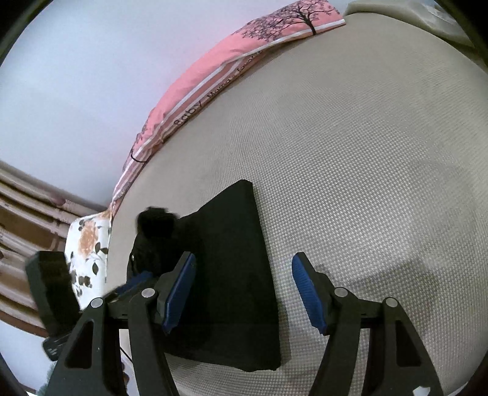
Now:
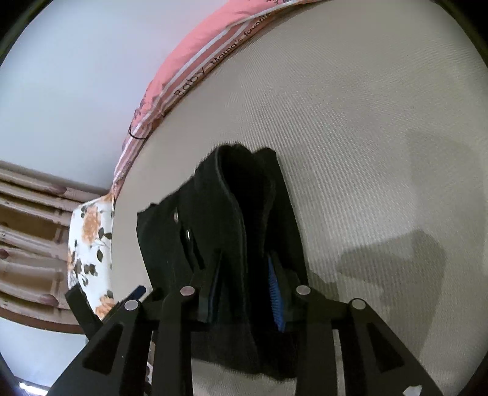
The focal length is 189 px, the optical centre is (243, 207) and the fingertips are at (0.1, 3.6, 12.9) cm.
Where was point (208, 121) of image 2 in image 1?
[201, 152]
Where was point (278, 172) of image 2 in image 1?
[252, 199]
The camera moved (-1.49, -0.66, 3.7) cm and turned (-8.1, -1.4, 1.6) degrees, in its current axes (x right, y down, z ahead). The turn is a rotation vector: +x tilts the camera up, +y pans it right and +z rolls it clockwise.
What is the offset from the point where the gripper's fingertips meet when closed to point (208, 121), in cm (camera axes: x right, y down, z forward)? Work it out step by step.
Match in image 1: (201, 152)
Lens distortion: small
With the camera's turn undone = (201, 152) rotated by (8.1, 1.4, -1.6) degrees = (202, 123)
Parallax in x = 202 - 208 = -6 px, too small to triangulate
Depth by eye: about 26.9 cm
Right of the camera: about -5.5 cm
Down from the camera: about -13.5 cm
From the fingertips = (right, down, depth) - fingertips = (-5.5, -13.5, 26.9) - (0.1, 3.6, 12.9) = (-5.6, -17.1, 14.0) cm
Between the fingers? no
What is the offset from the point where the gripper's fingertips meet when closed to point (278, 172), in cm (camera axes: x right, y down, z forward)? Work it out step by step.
Match in image 1: (252, 199)
Lens distortion: small
With the camera's turn undone = (252, 199) rotated by (8.1, 1.4, -1.6) degrees = (256, 172)
Parallax in x = 256 - 278 = -22 px
Pixels from centre = 256 - 243 = 13 px
Depth = (focal length * move right - pixels from centre * move ahead) / parallax = (189 * (-1.49) - 13 * 3.7) / (-22) = (-281.61 - 48.1) / (-22) = -329.71 / (-22) = 15.0 cm
Right of the camera = (x - centre x) * depth / focal length = (278 - 243) * 15.0 / 189 = 2.8 cm
Down from the camera = (y - centre y) * depth / focal length = (172 - 207) * 15.0 / 189 = -2.8 cm
From the fingertips = (right, down, depth) - fingertips = (2.8, -2.8, 15.0) - (0.1, 3.6, 12.9) = (2.7, -6.4, 2.1) cm
Between the fingers? no
